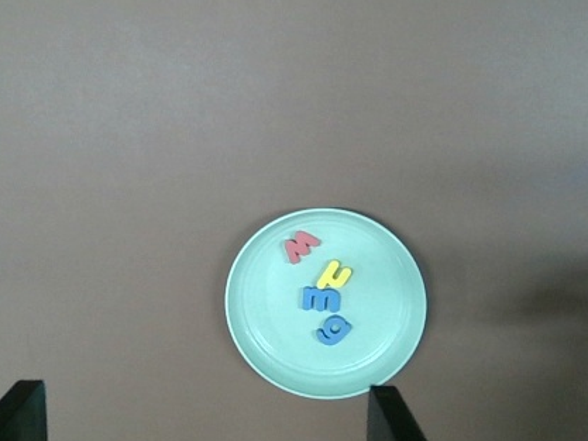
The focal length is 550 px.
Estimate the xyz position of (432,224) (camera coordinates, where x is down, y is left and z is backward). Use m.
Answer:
(0.004, -0.137, -0.562)

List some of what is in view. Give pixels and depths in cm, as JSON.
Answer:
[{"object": "green plate", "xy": [267, 333], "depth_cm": 58.4}]

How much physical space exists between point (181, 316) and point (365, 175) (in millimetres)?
248

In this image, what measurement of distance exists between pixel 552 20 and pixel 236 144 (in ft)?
1.047

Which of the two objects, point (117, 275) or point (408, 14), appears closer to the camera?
point (408, 14)

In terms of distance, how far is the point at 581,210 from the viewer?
0.553 meters

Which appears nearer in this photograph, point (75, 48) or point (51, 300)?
point (75, 48)

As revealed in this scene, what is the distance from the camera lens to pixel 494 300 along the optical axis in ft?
1.880

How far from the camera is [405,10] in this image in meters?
0.527

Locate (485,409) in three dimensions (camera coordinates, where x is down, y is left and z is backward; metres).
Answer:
(0.197, -0.198, -0.593)

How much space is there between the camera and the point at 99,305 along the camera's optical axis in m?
0.594

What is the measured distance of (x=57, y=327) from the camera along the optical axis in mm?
601

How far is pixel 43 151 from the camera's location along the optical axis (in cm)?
56.6

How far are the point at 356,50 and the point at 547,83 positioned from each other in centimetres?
18.2

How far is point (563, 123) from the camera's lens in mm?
540

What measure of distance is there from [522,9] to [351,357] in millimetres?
377

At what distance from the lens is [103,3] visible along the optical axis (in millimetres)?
536

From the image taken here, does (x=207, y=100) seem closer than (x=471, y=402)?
Yes
